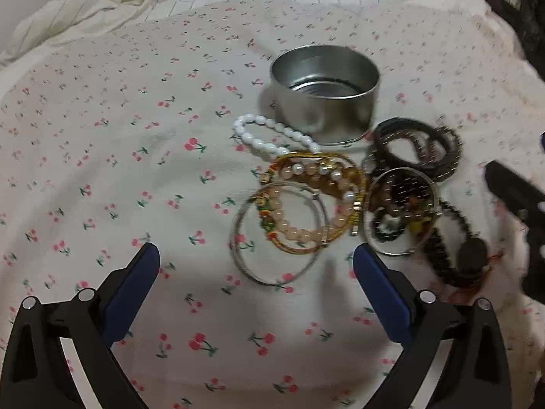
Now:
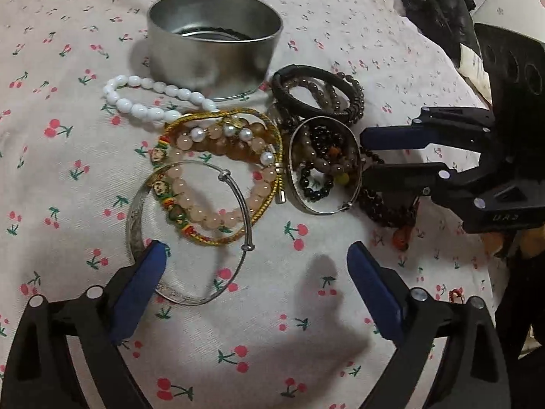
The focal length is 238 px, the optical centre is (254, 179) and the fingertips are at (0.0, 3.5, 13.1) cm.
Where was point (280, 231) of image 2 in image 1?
[342, 257]
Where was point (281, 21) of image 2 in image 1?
[380, 77]
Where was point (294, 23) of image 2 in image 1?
[408, 74]
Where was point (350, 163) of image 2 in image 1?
[422, 214]
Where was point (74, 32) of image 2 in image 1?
[214, 72]
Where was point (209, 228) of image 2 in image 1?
[288, 238]
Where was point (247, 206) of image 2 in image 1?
[322, 230]
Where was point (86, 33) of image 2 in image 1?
[224, 75]
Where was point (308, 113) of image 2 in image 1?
[395, 164]
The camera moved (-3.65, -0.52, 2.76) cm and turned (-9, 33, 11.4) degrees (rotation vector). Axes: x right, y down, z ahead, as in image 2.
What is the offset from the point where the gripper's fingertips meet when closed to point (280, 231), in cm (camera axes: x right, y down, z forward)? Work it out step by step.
In image 1: (342, 257)
Lens distortion: too large to triangulate
Depth ≈ 12.4 cm
Right of the camera = (x - centre x) × depth / focal length = (280 - 254) × 12.4 / 238 = 1.4 cm
Down from the camera = (y - centre y) × depth / focal length = (231 - 179) × 12.4 / 238 = 2.7 cm
From the fingertips = (right, down, depth) - fingertips = (1.4, 2.7, 12.4) - (0.0, 3.5, 13.1) = (1.4, -0.8, -0.7) cm
Between the fingers? yes
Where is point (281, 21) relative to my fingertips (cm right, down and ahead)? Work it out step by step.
In image 1: (380, 77)
Lens distortion: too large to triangulate
Depth ≈ 14.3 cm
Right of the camera ≈ 1.9 cm
Down from the camera ≈ -11.3 cm
From the fingertips = (right, down, depth) - fingertips = (1.9, -11.3, 14.3) - (0.0, 3.5, 13.1) = (1.9, -14.8, 1.2) cm
Between the fingers? no
